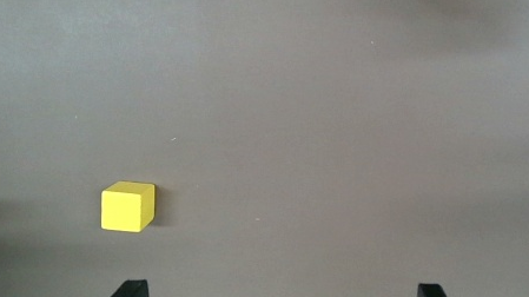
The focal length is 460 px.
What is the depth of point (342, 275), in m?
0.619
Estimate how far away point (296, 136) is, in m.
0.592
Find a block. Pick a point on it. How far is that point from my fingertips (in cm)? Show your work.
Where the fingertips would meet: pixel (287, 295), depth: about 16.4 cm
Block: pixel (127, 206), depth: about 55.2 cm
Ahead = object depth - fingertip depth = 55.2 - 16.4 = 38.8 cm
Right of the fingertips: about -22.0 cm
Down from the fingertips: about 3.5 cm
Straight-line distance = sqrt(ahead^2 + right^2 + down^2) = sqrt(38.8^2 + (-22.0)^2 + 3.5^2) = 44.7 cm
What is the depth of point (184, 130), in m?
0.593
